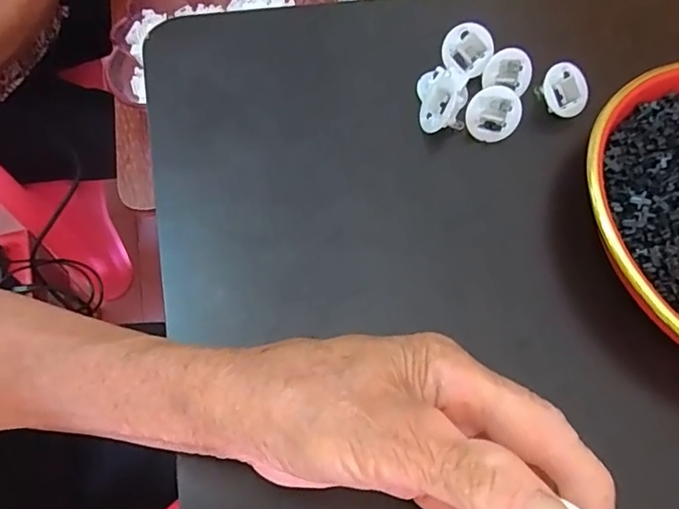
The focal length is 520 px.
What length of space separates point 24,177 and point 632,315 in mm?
784

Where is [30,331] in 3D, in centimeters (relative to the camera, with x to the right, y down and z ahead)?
(-13.2, 3.3, 22.1)

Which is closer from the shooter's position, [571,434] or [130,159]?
[571,434]

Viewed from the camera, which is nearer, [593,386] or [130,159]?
[593,386]

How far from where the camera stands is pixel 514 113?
1.022ft

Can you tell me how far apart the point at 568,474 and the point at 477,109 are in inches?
8.36

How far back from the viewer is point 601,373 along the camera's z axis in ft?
1.123

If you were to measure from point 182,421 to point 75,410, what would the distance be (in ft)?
0.182

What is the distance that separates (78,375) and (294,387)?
96mm

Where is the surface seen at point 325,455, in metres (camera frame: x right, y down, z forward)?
(-0.004, 0.063, 0.161)

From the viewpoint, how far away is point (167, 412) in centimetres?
19.0

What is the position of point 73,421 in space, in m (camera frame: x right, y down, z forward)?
(-0.111, 0.070, 0.215)

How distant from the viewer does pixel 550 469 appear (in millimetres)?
172

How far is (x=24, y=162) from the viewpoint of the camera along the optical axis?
0.716m

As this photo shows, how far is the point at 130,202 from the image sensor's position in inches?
21.05

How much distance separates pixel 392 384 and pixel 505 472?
43 mm

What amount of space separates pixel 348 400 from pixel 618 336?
248 mm

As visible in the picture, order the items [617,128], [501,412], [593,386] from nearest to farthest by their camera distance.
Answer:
[501,412]
[617,128]
[593,386]

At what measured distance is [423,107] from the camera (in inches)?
12.62

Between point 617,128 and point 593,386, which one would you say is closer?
point 617,128

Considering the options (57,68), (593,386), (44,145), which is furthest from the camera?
(57,68)

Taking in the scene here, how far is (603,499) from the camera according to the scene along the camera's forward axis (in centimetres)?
16.5

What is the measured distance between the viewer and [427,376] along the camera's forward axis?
0.584 ft
